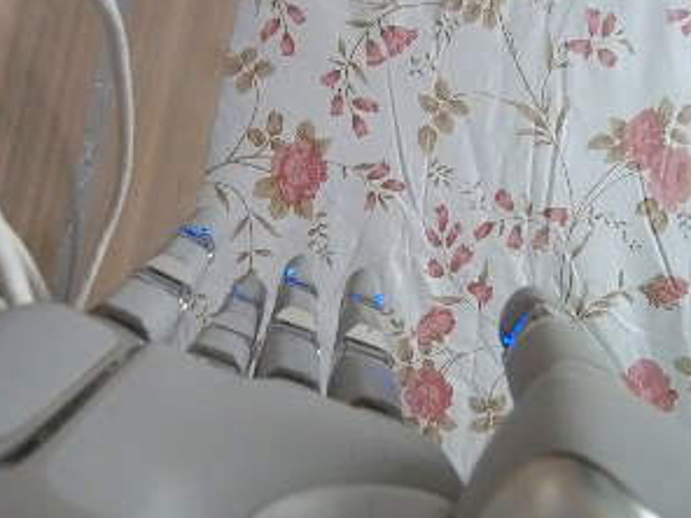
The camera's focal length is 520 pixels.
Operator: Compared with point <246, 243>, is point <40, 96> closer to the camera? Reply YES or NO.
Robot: YES.
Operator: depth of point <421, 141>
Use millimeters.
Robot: 528
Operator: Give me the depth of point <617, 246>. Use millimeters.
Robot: 549
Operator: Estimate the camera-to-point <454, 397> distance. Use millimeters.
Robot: 525
